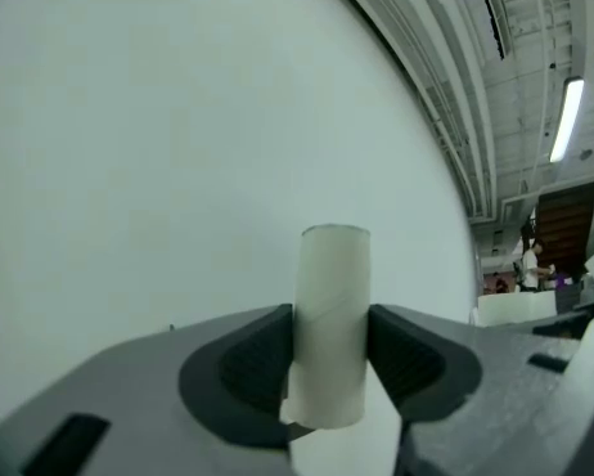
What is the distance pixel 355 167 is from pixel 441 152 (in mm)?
1716

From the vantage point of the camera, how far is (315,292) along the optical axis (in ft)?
0.364

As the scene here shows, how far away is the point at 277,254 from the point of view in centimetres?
26.0

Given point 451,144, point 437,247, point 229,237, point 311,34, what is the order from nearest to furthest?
point 229,237, point 311,34, point 437,247, point 451,144

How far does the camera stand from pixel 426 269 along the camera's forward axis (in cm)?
66.8

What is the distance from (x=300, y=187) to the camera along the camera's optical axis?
0.295 metres

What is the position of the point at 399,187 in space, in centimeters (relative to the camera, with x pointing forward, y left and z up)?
(56.6, -33.5, 16.4)

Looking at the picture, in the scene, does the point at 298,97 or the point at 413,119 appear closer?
the point at 298,97

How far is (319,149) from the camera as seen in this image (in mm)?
332

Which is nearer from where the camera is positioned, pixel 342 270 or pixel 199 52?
pixel 342 270

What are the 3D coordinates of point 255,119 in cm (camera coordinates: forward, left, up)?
(25.2, 6.6, 16.9)

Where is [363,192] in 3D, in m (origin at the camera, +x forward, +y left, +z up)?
(0.413, -0.149, 0.103)

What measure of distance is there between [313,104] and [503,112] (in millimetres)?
2247

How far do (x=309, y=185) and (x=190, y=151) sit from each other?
17.8cm

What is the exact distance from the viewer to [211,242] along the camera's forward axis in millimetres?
211

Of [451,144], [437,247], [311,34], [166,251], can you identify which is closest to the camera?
[166,251]

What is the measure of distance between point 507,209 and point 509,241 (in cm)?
219.3

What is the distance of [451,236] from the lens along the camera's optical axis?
1.166 m

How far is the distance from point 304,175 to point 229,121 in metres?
0.137

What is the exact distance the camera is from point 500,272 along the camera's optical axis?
3606 millimetres

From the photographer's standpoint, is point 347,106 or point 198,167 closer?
point 198,167

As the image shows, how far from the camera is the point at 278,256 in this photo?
261 millimetres

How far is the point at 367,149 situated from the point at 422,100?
4.456 feet
